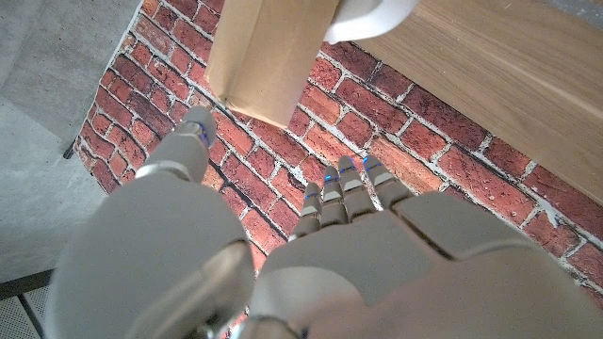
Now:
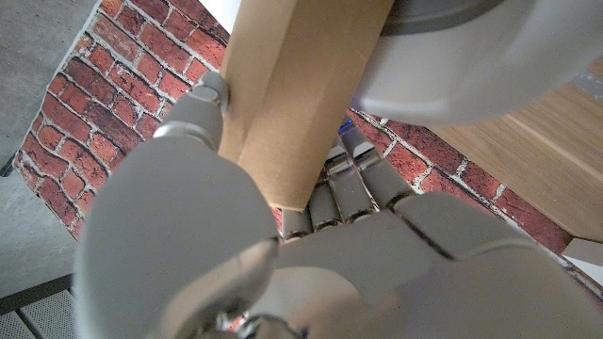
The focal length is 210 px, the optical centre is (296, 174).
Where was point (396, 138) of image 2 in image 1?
[412, 115]
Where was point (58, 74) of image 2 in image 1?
[108, 70]
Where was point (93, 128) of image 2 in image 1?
[134, 115]
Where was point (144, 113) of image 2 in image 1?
[176, 100]
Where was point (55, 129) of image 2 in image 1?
[105, 117]
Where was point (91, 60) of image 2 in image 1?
[134, 56]
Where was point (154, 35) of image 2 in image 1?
[185, 29]
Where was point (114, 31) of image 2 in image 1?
[152, 29]
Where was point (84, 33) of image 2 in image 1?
[128, 32]
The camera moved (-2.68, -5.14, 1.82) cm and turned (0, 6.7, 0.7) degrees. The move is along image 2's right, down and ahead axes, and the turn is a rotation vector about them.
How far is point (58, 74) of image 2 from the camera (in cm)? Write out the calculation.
In image 1: (108, 70)
Lens distortion: small, but non-square pixels can throw off triangulation
Depth by eye ≈ 65.3 cm
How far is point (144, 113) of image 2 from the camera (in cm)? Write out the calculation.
In image 1: (176, 100)
Lens distortion: small, but non-square pixels can throw off triangulation
Depth by eye ≈ 62.5 cm
